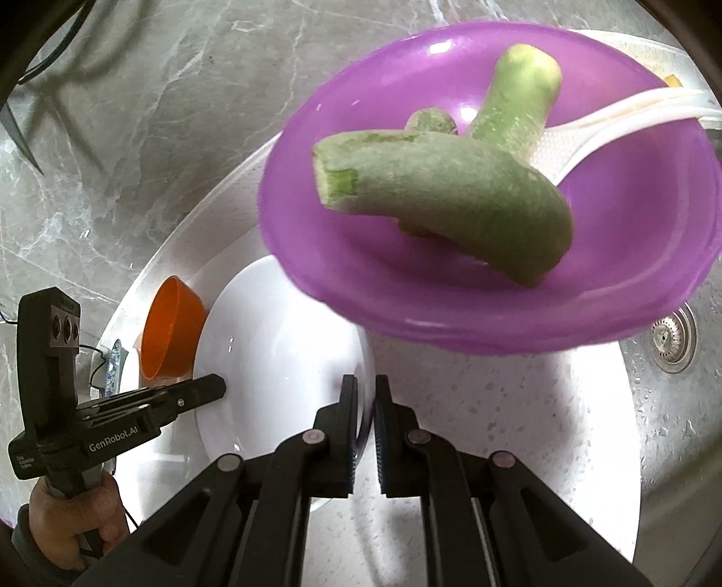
In terms of distance to the camera, between pixel (448, 225) and pixel (215, 321) the larger belongs to pixel (215, 321).
Of the two, pixel (290, 300) and pixel (374, 193), the farther is pixel (290, 300).
The distance between the lens and pixel (325, 131) is 15.5 cm.
Pixel (505, 408) appears at a camera distance of 11.1 cm.
The direct distance between pixel (448, 225) and pixel (325, 131) works out to 12.0 cm.
Pixel (166, 119) appears at a camera distance of 15.4 cm.
The estimated distance from pixel (215, 321) to pixel (374, 193) is 14.7 cm.
